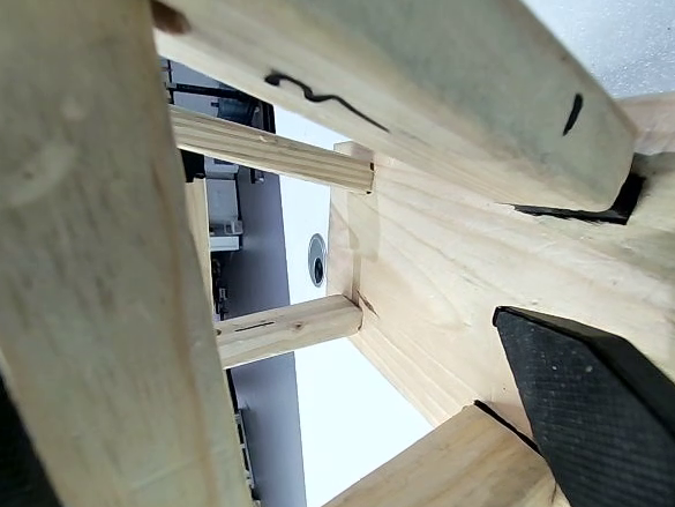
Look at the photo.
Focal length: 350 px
Estimate the extra distance from the camera to the point at (349, 296) compared with the point at (418, 411). I need it in cm.
6.3 cm
Estimate how far from the lens the point at (519, 235) is. I need it in cm.
13.8 cm
what is distance of the point at (660, 75) to the camera
I need it in cm.
10.7 cm
what depth is the point at (172, 138) at
I need it in cm.
4.3 cm
How far is the point at (557, 164) from me, looking through this camera? I need it in cm.
7.5 cm
how far between the point at (557, 164) and the point at (660, 75)
I need it in cm.
6.8 cm
How far does the camera sit from the point at (576, 122)? I need it in cm.
7.3 cm
How far do you reckon the point at (519, 235) is from the point at (349, 296)? I need it in cm.
15.7 cm
